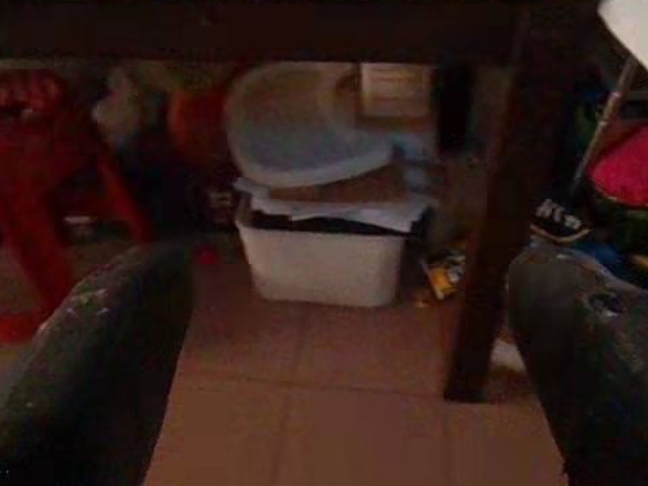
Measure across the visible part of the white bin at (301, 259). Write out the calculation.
Physical size ≈ 29.7 cm
Endpoints: (243, 246), (398, 281)
Size in the image = √((398 − 243)² + (281 − 246)²) = 159 px
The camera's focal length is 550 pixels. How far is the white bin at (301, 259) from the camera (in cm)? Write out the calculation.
Depth = focal length × physical size ÷ size in the image = 550 × 29.7 ÷ 159 = 102.7 cm
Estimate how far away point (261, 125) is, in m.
0.999
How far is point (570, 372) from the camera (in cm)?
7.8
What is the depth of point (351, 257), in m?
0.993
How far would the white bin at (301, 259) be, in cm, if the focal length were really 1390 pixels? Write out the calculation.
Depth = focal length × physical size ÷ size in the image = 1390 × 29.7 ÷ 159 = 259.6 cm
